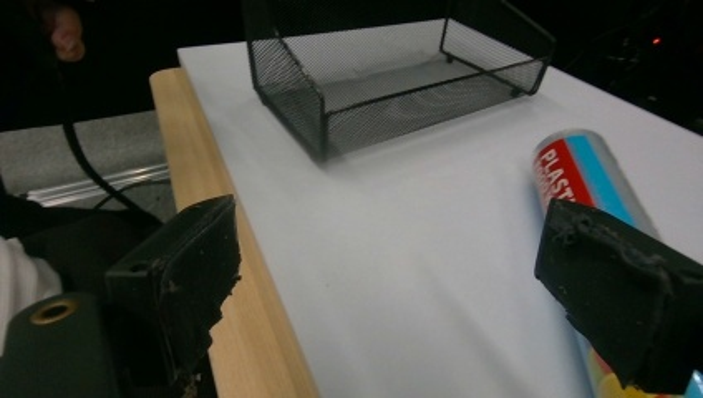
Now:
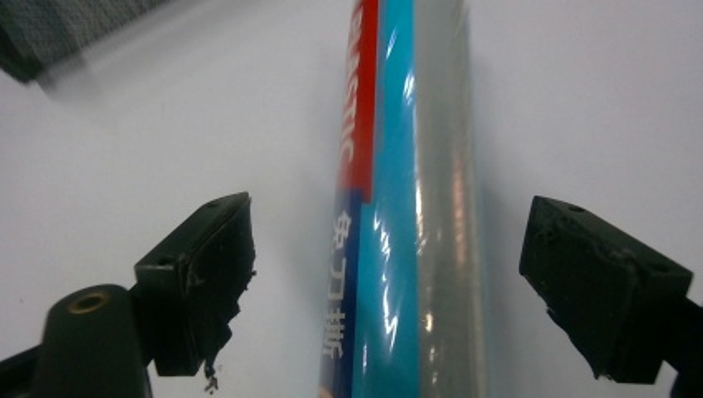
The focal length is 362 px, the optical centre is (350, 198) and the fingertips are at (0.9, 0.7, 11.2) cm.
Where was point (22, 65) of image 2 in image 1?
[316, 153]
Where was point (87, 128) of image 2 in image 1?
[353, 194]
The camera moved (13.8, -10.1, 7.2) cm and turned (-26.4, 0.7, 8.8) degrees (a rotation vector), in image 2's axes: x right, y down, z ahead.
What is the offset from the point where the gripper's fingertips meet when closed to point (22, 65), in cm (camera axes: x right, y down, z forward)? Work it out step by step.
Match in image 1: (316, 153)
Lens distortion: small
With the camera's turn undone = (316, 153) rotated by (26.4, -0.7, -8.8) degrees = (282, -33)
Disparity in x = 282 - 22 = 260 px
Pixels from centre = 282 - 350 = -68 px
Depth = (focal length * move right - pixels from centre * move ahead) / disparity = (362 * 13.8 - (-68) * 7.2) / 260 = (4995.6 - (-489.6)) / 260 = 5485.2 / 260 = 21.1 cm
Right of the camera ≈ -19.3 cm
Down from the camera ≈ -7.8 cm
From the fingertips = (right, down, depth) - fingertips = (-19.3, -7.8, 21.1) - (0.9, 0.7, 11.2) = (-20.2, -8.5, 9.9) cm
Is that point where the fingertips would close? no
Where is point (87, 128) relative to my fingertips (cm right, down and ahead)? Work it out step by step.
Match in image 1: (353, 194)
Lens distortion: small
With the camera's turn undone = (353, 194) rotated by (26.4, -0.7, -8.8) degrees = (334, 14)
Disparity in x = 334 - 87 = 247 px
Pixels from centre = 334 - 350 = -16 px
Depth = (focal length * move right - pixels from centre * move ahead) / disparity = (362 * 13.8 - (-16) * 7.2) / 247 = (4995.6 - (-115.2)) / 247 = 5110.8 / 247 = 20.7 cm
Right of the camera ≈ -15.3 cm
Down from the camera ≈ -4.1 cm
From the fingertips = (right, down, depth) - fingertips = (-15.3, -4.1, 20.7) - (0.9, 0.7, 11.2) = (-16.2, -4.8, 9.5) cm
Is that point where the fingertips would close? no
